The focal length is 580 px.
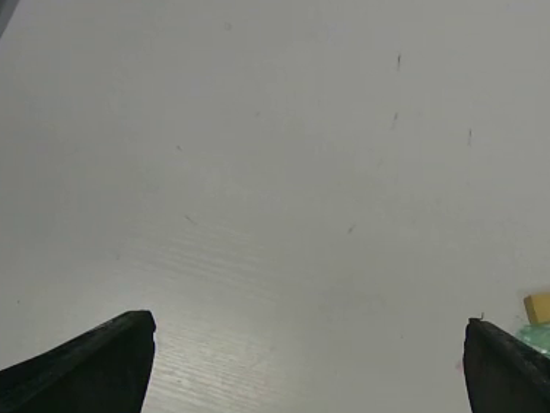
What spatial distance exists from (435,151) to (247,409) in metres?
0.247

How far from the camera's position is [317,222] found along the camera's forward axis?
425 mm

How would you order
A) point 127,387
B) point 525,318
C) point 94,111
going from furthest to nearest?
point 94,111, point 525,318, point 127,387

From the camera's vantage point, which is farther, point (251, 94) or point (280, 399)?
point (251, 94)

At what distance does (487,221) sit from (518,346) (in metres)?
0.347

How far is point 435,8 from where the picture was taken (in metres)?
0.512

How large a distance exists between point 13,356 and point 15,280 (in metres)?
0.050

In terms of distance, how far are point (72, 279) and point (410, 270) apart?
23.7 centimetres

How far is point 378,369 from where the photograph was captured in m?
0.386

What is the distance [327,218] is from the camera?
426 mm

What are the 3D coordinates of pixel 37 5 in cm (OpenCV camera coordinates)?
(-18.1, -15.3, 47.4)

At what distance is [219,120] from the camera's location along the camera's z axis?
0.449m

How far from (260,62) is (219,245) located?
0.517ft

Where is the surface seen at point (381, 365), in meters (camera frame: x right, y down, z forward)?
(0.074, 0.111, 0.388)

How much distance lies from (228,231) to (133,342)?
0.914 feet

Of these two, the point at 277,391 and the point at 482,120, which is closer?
the point at 277,391

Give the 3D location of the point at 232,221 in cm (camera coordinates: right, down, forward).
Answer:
(-3.0, 1.1, 42.0)

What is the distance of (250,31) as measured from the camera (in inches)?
19.02

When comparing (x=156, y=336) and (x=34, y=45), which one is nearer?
(x=156, y=336)

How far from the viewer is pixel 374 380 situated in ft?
1.259

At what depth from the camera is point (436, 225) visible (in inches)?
17.01

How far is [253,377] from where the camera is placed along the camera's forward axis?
0.379m

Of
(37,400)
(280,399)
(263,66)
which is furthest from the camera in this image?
(263,66)
